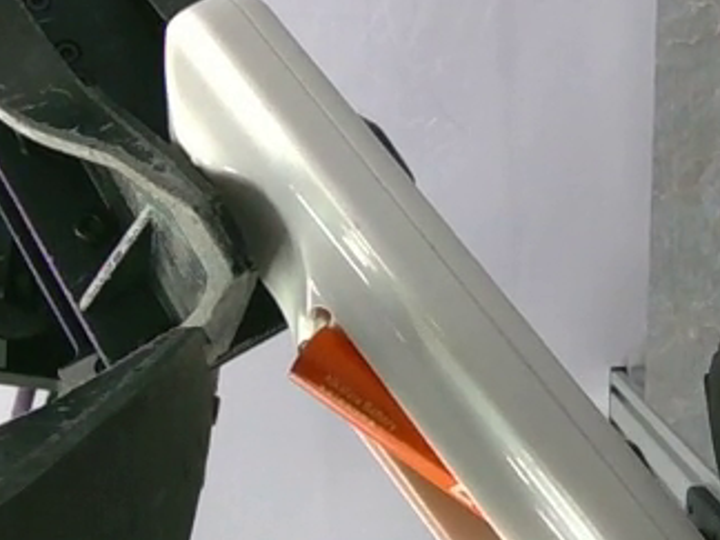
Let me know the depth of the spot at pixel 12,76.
About 8 inches.
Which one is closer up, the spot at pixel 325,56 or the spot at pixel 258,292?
The spot at pixel 258,292.
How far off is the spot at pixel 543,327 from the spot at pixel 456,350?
About 26 inches.
